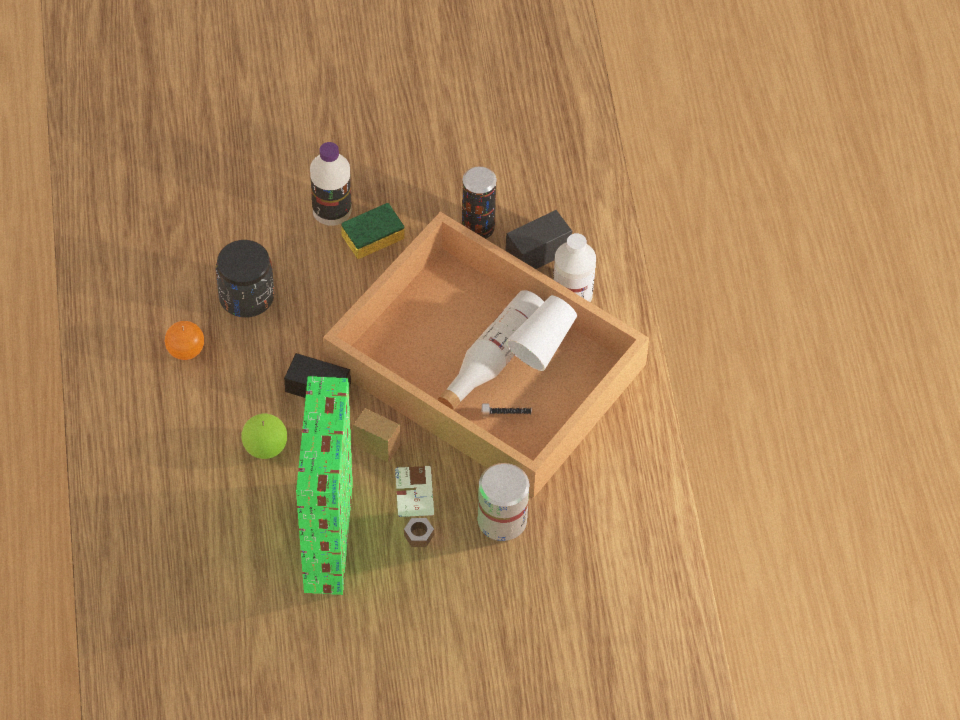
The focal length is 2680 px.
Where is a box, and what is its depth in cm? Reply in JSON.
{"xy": [538, 239], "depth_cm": 422.6}
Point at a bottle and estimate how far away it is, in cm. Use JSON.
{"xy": [490, 349], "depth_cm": 410.8}
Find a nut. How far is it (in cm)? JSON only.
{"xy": [418, 525], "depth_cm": 399.5}
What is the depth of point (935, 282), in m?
5.359
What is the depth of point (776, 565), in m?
4.997
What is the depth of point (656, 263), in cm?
537.2
